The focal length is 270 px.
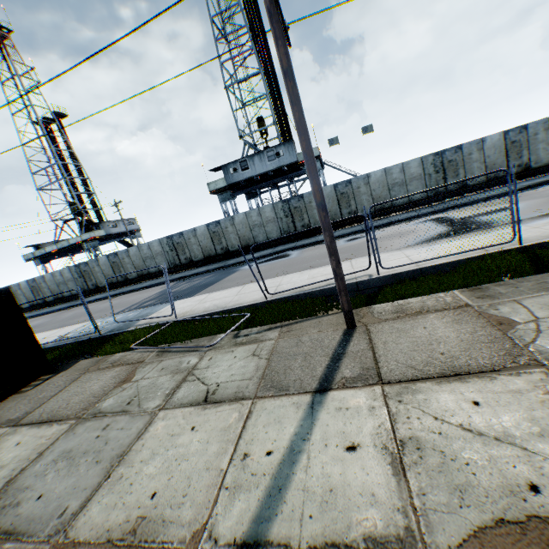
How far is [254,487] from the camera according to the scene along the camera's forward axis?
3.10 meters

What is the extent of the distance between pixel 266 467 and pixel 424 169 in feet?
70.3

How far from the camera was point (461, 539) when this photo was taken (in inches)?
85.4

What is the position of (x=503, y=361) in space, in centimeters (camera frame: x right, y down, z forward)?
(317, 120, 379)

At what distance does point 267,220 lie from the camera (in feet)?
73.6

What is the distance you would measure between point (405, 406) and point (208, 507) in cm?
262

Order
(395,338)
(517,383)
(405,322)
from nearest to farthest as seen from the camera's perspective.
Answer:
(517,383), (395,338), (405,322)

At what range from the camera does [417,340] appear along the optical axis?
4.84m

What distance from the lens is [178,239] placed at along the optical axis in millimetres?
24500

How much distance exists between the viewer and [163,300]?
15.9 m

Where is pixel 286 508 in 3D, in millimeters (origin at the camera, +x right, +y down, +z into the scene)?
(126, 2370, 2783)

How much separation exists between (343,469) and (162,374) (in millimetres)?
4849

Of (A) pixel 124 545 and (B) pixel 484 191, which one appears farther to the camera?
(B) pixel 484 191

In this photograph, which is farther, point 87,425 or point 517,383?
point 87,425

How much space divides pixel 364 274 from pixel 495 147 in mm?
16861

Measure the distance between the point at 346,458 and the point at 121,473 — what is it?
316 cm

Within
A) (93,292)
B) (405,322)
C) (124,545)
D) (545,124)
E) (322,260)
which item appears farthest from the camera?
(93,292)

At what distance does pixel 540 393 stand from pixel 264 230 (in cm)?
2054

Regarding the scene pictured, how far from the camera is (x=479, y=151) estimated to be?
60.0 feet

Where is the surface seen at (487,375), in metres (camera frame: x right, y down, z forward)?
(2.83, 1.34, 3.65)

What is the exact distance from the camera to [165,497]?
3.30 metres

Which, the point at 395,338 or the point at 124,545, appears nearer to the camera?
the point at 124,545

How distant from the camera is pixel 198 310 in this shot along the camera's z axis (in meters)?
10.9
